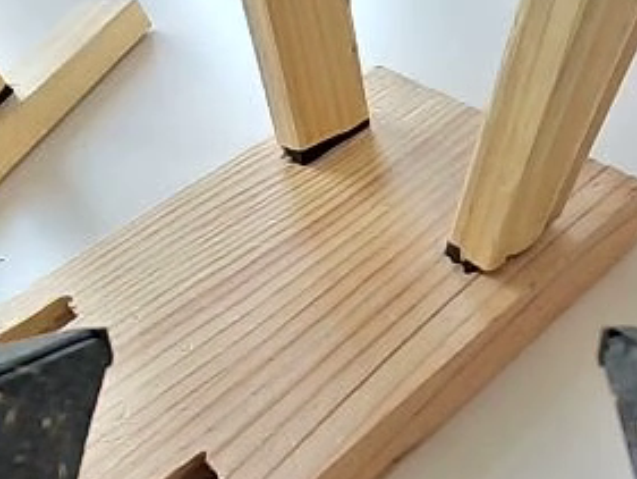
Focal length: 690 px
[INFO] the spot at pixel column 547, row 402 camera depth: 0.197 m
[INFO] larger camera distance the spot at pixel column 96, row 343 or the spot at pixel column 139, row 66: The spot at pixel column 139, row 66
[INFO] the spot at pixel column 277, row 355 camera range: 0.202 m
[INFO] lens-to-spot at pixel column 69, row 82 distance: 0.365 m
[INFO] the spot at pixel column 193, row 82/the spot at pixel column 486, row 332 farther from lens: The spot at pixel column 193, row 82
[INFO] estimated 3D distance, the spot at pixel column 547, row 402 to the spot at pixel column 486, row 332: 0.030 m
